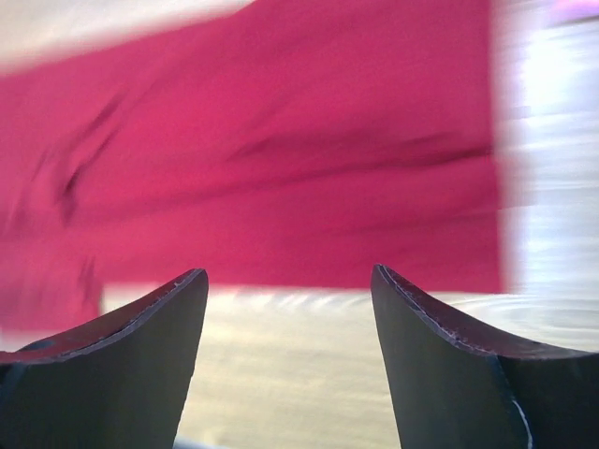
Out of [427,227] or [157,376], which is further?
[427,227]

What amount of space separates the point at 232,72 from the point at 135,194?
146 mm

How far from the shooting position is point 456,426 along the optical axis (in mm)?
69

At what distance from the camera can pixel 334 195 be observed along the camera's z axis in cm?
26.9

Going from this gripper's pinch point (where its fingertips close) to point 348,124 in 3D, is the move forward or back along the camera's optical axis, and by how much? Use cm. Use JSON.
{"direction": "forward", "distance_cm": 10.2}

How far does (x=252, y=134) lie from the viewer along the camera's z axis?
0.27 meters

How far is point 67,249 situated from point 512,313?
40.9 centimetres

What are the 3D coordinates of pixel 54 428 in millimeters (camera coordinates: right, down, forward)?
(-41, 34, 61)

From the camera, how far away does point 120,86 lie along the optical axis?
29.9cm

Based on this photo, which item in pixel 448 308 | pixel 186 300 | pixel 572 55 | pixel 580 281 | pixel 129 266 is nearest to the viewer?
pixel 448 308

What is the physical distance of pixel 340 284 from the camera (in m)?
0.29

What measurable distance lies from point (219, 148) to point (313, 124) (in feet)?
0.26

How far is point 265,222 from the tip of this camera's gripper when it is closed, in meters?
0.15

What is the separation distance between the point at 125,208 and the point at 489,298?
0.31 meters

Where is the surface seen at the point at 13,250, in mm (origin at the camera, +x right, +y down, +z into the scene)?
(-322, 26, 409)

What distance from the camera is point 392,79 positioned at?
9.01 inches

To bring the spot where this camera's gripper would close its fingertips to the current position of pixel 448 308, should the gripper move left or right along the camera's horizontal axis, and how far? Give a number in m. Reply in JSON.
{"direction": "right", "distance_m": 0.045}

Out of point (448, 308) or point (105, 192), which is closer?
point (448, 308)

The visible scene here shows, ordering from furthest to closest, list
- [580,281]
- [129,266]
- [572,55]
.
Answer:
[129,266] > [580,281] > [572,55]

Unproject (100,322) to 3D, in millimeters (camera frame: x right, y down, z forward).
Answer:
(-49, 23, 90)

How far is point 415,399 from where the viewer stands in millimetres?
94

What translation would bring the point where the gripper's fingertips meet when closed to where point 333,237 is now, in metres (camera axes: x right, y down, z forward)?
(0.029, -0.012, 0.129)

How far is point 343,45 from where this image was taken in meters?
0.23

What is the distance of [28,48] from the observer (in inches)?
12.96

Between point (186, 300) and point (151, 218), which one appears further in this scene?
point (151, 218)

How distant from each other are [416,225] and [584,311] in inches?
4.63
